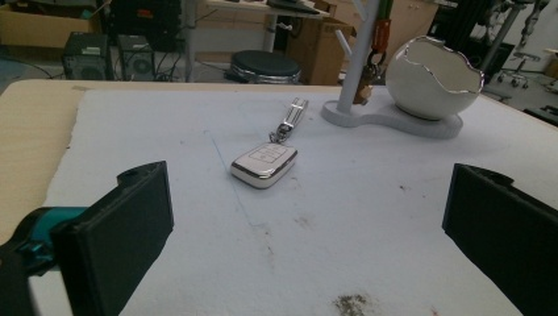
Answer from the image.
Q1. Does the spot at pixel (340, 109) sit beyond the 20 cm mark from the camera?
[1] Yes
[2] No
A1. 1

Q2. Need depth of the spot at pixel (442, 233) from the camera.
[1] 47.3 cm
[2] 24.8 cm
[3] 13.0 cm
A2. 2

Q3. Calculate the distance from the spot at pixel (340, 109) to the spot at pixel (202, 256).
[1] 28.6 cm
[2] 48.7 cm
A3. 1

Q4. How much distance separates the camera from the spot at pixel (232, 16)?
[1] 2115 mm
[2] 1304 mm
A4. 1

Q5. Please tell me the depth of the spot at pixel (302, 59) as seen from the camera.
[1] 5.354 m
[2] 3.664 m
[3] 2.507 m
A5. 3

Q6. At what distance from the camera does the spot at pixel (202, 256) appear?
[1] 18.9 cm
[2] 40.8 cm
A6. 1

